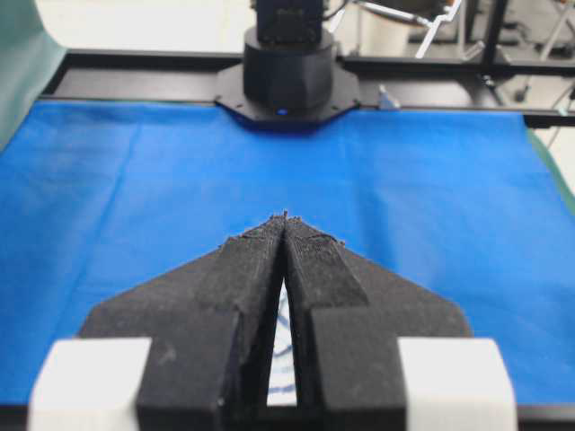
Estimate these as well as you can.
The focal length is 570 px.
measured depth of pixel [44, 66] (cm):
88
pixel [537, 161] camera range (cm):
75
pixel [286, 51] distance from lens (cm):
75
pixel [574, 204] distance from viewpoint (cm):
67
est. distance pixel [537, 161] to pixel [286, 51] (cm):
36
